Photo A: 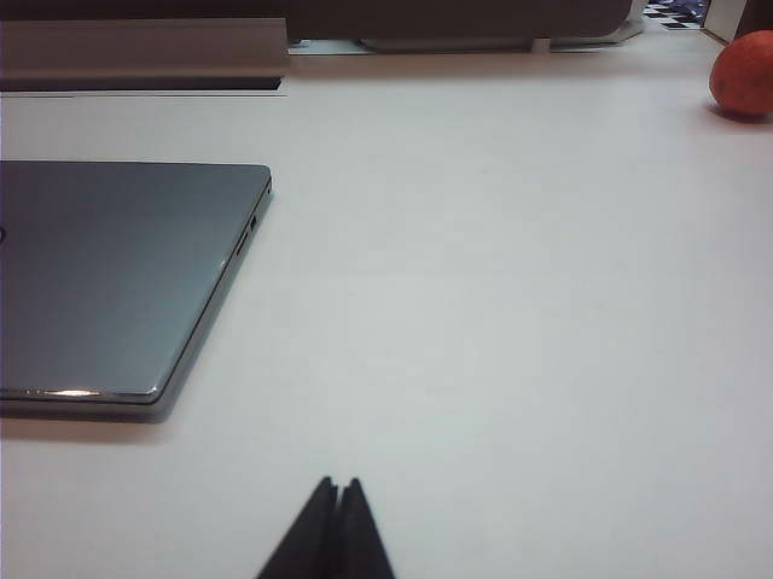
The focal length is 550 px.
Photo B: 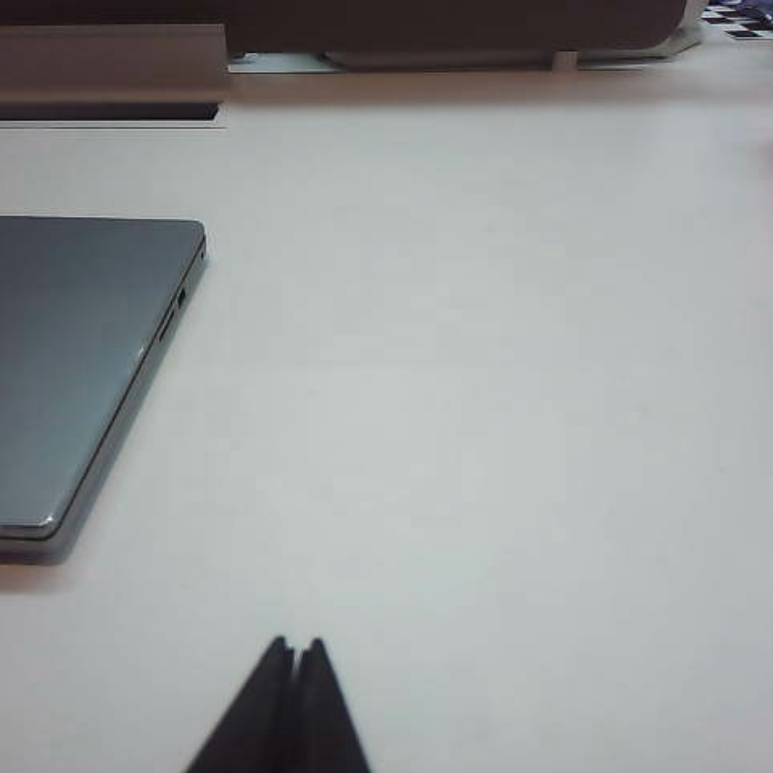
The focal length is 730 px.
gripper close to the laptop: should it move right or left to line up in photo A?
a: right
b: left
b
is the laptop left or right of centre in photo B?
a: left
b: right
a
